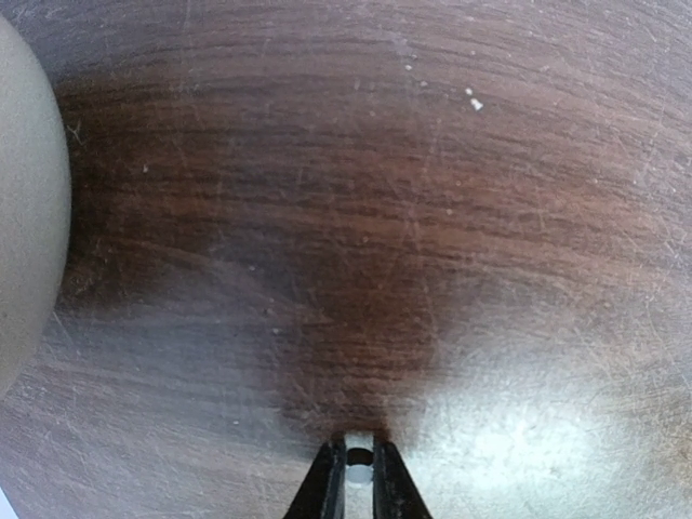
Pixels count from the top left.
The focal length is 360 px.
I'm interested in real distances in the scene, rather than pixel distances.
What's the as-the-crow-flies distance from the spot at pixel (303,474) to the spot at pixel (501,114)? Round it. 11cm
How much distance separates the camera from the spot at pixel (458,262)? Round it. 8cm
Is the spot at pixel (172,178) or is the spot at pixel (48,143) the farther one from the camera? the spot at pixel (172,178)
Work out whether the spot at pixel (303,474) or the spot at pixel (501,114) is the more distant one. the spot at pixel (303,474)
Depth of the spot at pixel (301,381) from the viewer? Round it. 9cm
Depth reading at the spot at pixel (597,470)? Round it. 9cm
